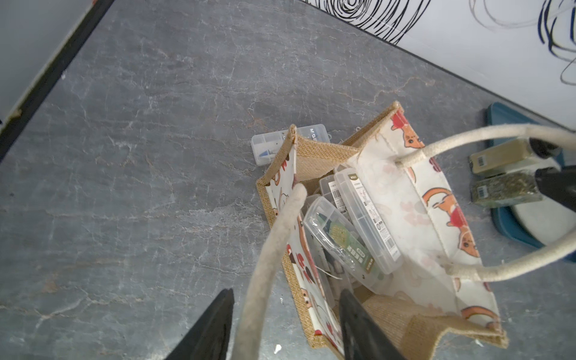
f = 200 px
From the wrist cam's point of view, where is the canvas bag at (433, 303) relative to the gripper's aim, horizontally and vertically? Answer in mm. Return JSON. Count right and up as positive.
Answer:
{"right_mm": 153, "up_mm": -113}
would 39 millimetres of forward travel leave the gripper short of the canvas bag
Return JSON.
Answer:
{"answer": true}
